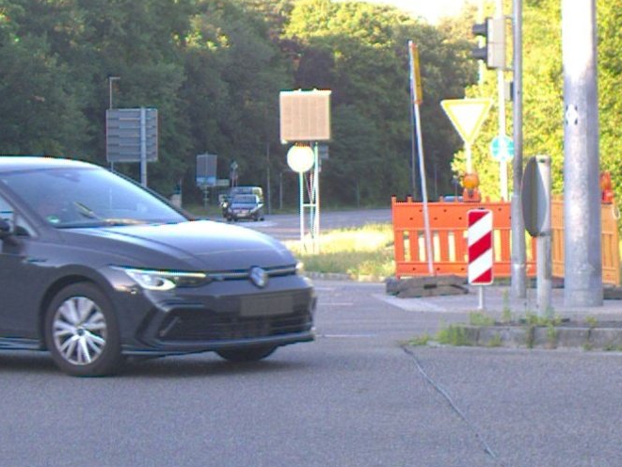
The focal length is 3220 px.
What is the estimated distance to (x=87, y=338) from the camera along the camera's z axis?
21.0 m

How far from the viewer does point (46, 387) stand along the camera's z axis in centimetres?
1992

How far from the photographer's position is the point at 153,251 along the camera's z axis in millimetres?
21281

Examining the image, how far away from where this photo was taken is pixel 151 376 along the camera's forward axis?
21000mm

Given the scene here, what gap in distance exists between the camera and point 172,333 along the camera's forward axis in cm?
2093

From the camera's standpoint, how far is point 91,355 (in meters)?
21.0

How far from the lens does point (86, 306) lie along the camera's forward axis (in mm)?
20968

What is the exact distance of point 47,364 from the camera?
2102cm

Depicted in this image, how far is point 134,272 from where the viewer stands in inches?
828
